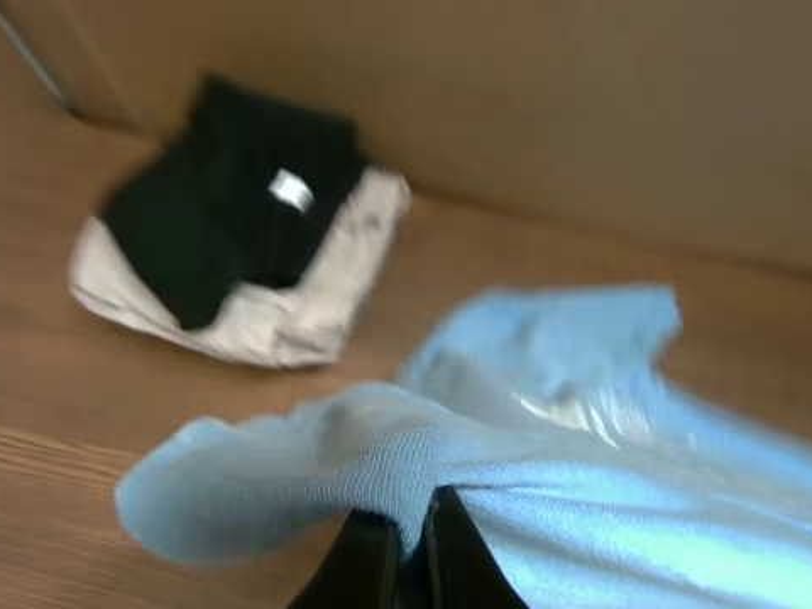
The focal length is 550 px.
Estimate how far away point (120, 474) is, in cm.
51.9
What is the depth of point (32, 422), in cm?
53.0
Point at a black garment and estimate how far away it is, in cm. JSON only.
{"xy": [207, 234], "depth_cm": 48.1}
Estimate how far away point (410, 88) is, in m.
0.528
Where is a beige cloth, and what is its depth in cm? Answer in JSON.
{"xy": [279, 329], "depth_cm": 49.2}
